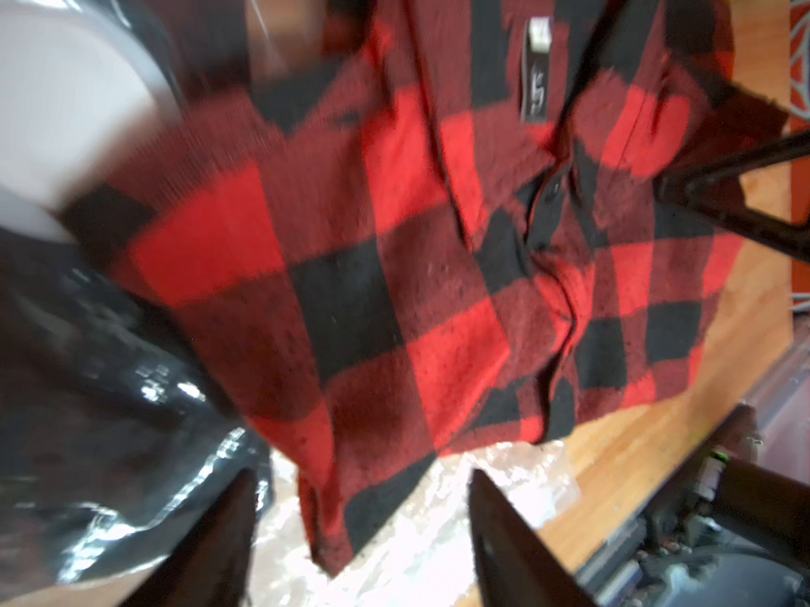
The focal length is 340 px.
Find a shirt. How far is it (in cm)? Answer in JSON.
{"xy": [422, 270], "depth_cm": 12.1}
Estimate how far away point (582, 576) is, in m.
0.264
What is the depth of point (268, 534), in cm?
15.0
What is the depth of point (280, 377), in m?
0.104
